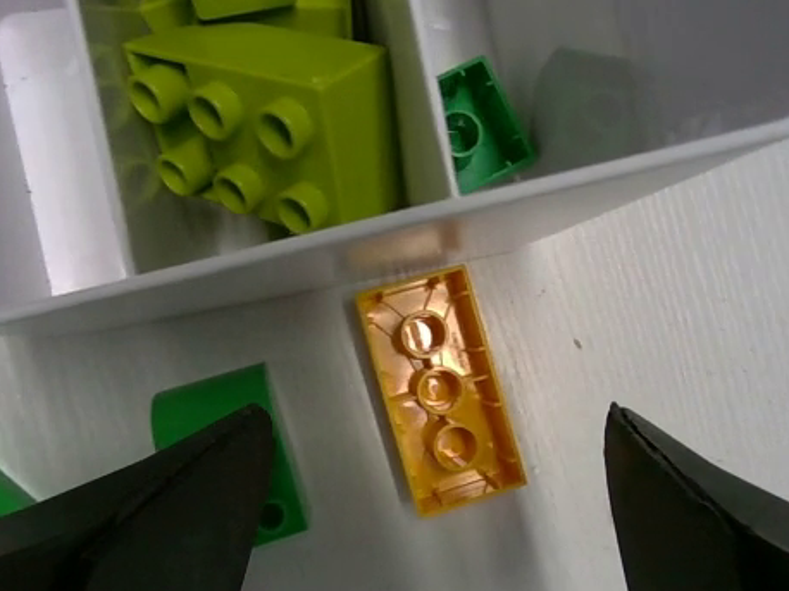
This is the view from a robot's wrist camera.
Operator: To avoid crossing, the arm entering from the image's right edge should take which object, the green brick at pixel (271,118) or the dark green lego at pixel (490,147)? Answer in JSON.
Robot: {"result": "the dark green lego"}
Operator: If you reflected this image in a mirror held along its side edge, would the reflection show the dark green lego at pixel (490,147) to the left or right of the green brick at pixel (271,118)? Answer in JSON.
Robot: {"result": "left"}
